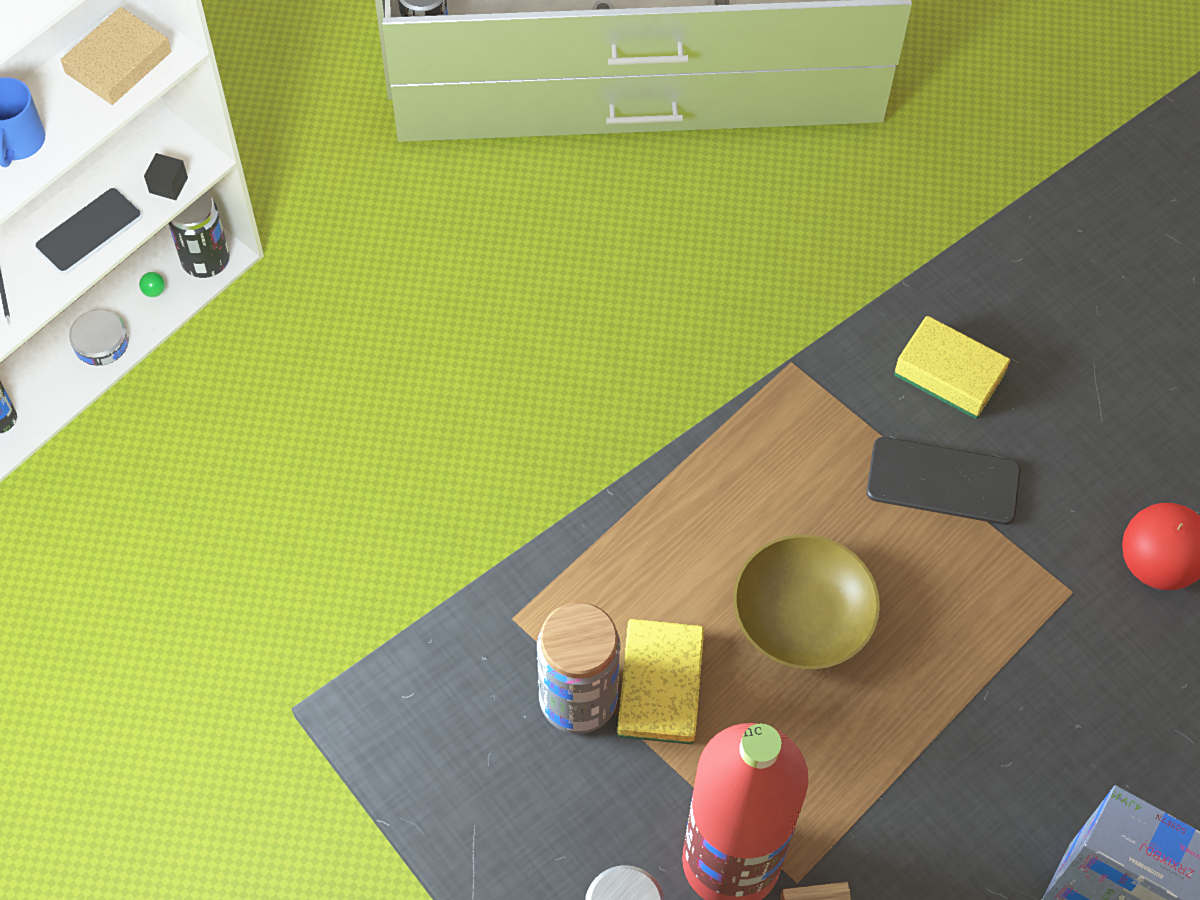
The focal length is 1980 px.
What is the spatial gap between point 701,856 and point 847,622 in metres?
0.312

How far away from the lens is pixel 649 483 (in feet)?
6.391

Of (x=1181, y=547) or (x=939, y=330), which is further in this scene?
(x=939, y=330)

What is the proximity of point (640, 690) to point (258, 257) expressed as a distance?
4.982 feet

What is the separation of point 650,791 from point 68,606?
1.328m

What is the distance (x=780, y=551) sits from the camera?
1.891 meters

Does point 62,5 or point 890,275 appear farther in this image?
point 890,275

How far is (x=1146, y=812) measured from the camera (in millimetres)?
1623

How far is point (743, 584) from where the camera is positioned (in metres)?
1.872

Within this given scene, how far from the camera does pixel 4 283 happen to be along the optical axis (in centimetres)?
280.3

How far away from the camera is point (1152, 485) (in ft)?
6.412

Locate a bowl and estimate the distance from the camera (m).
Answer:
[806, 601], 1.886 m

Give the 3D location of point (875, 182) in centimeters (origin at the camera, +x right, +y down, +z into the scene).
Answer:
(44.6, -43.4, 321.7)

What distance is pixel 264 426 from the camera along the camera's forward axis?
9.817 ft

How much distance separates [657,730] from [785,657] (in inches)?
5.59

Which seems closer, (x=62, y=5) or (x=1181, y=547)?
(x=1181, y=547)

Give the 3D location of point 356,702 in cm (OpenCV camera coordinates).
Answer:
(-22.5, 23.4, 183.8)

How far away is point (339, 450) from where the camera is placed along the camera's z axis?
2975 mm

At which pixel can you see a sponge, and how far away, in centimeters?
(951, 367), 197.5 centimeters
